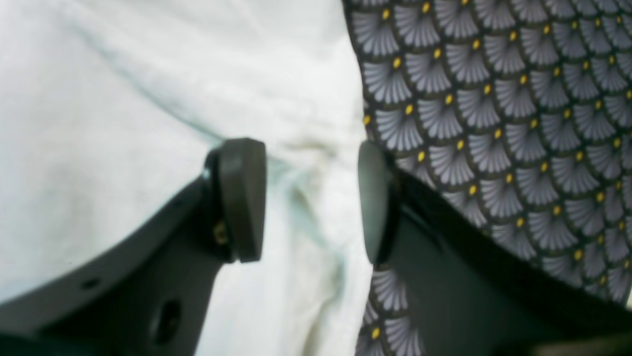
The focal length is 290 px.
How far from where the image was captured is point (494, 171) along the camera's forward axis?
6.98 inches

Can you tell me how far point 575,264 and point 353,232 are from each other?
0.150 metres

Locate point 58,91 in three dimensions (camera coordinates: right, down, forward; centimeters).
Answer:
(-11.6, -3.9, 12.9)

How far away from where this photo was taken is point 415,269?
8.0 centimetres

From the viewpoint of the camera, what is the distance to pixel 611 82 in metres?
0.200

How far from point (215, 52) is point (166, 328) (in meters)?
0.127

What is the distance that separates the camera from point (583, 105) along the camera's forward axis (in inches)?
7.60

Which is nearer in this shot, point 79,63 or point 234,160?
point 234,160

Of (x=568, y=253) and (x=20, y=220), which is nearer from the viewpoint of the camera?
(x=20, y=220)

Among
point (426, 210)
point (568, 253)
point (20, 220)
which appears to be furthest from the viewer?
point (568, 253)

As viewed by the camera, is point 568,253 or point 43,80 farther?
point 568,253

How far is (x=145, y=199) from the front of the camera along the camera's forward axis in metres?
0.135

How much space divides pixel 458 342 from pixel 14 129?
184mm

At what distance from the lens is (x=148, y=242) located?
0.215 ft

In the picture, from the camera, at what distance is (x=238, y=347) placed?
0.141 meters

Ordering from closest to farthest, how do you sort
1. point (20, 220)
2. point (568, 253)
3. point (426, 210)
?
1. point (426, 210)
2. point (20, 220)
3. point (568, 253)

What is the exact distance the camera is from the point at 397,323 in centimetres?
16.1

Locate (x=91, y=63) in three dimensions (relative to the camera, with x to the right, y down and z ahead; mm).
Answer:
(-103, -53, 133)

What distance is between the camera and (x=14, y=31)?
12.6 centimetres

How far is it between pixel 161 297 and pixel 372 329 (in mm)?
128

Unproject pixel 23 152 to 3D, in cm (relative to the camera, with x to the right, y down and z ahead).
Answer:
(-12.9, -1.1, 12.5)

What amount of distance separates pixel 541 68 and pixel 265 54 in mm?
173

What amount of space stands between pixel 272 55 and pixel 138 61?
0.208ft
